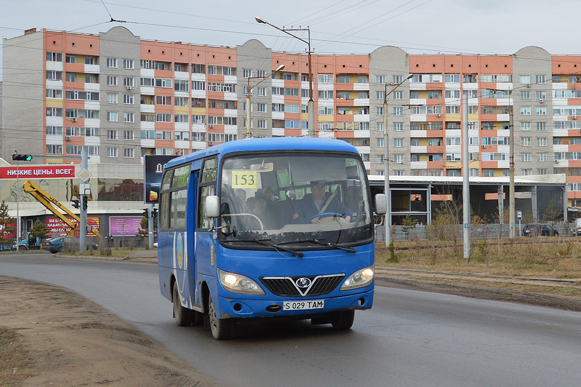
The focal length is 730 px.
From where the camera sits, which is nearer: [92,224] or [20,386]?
[20,386]

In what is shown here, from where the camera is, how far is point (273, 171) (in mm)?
9734

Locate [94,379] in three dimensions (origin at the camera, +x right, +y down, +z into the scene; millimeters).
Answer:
(-1968, 1871, 7340)

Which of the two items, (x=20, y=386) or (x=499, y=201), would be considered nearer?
(x=20, y=386)

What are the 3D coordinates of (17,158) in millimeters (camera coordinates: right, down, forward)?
(-14216, -1829, 38062)

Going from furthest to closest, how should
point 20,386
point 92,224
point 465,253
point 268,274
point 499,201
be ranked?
point 92,224, point 499,201, point 465,253, point 268,274, point 20,386

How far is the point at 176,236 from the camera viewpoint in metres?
11.8

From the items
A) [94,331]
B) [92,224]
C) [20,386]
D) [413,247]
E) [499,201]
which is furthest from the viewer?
[92,224]

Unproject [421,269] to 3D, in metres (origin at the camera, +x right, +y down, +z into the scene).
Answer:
(4.58, 2.64, 25.47)

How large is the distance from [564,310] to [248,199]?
671 centimetres

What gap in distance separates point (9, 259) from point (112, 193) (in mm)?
34897

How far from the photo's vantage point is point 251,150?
984 cm

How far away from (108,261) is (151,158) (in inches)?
484

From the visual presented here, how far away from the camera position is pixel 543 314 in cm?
1232

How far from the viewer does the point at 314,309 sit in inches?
363

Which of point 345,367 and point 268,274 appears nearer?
point 345,367

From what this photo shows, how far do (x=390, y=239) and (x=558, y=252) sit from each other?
19251 millimetres

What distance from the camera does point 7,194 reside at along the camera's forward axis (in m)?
76.5

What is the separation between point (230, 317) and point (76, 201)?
41.4m

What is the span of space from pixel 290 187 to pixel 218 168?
3.34 feet

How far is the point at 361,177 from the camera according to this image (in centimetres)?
1017

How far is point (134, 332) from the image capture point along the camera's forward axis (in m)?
11.3

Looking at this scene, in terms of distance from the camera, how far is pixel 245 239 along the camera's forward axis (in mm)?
9258
